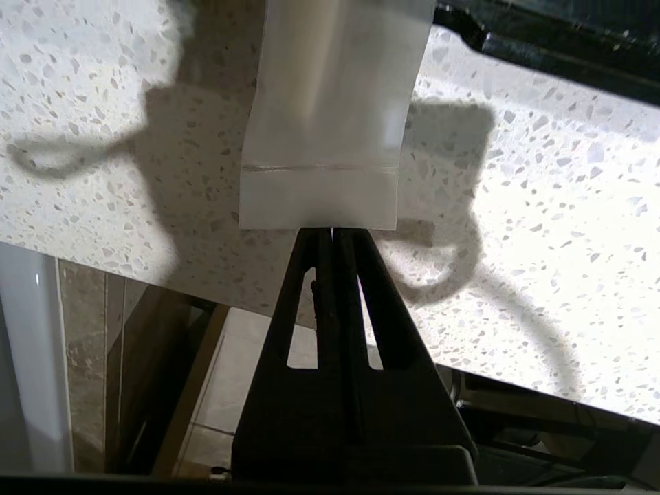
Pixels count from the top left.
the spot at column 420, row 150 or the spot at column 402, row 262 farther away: the spot at column 402, row 262
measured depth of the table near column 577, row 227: 17 cm
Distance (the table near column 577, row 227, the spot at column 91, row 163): 18 cm
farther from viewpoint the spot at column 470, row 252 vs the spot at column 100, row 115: the spot at column 470, row 252
